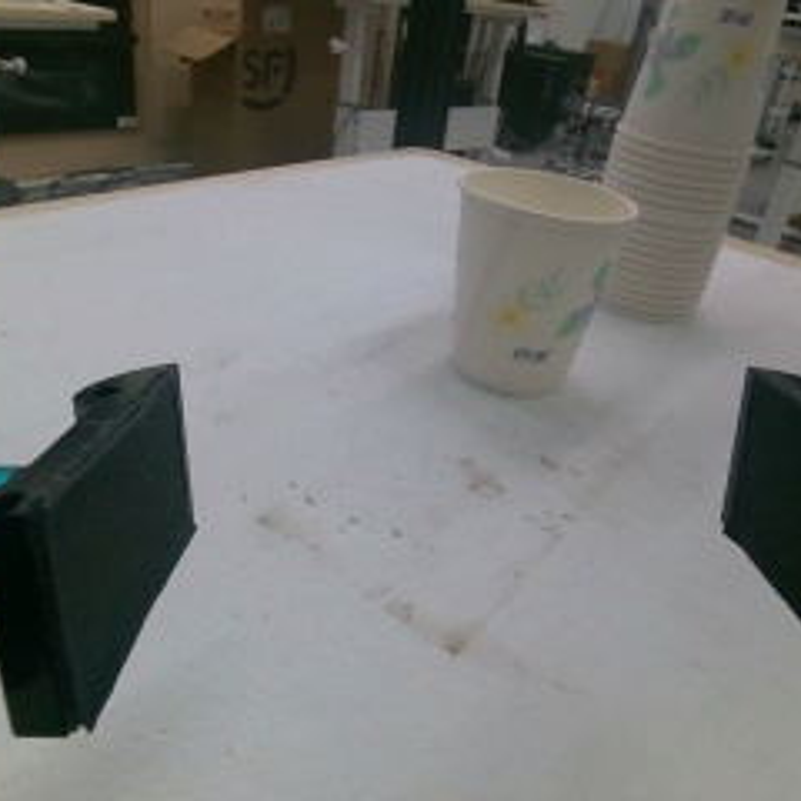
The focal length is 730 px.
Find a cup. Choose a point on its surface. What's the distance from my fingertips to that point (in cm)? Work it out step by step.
Where the fingertips would meet: at (460, 440), depth ≈ 11.2 cm
Cup: at (542, 225), depth ≈ 26.2 cm
Forward = object depth − fingertip depth = 26.2 − 11.2 = 15.0 cm
Right of the fingertips ≈ 4.4 cm
Down from the fingertips ≈ -6.9 cm
Straight-line distance = √(forward² + right² + down²) = √(15.0² + 4.4² + (-6.9)²) = 17.1 cm
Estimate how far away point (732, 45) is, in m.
0.338
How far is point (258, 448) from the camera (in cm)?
25.1
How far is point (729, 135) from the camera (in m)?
0.355
